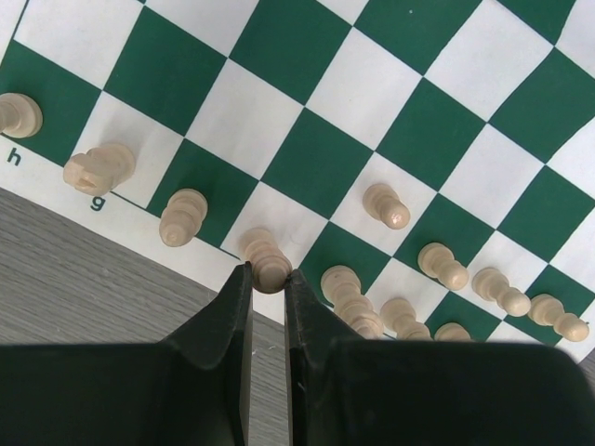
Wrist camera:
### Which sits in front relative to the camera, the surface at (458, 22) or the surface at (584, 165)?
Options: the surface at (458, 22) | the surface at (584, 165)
the surface at (458, 22)

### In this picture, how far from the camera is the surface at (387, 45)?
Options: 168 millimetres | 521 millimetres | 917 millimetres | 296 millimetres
168 millimetres

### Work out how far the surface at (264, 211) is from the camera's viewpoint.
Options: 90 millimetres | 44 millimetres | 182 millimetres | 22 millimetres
182 millimetres

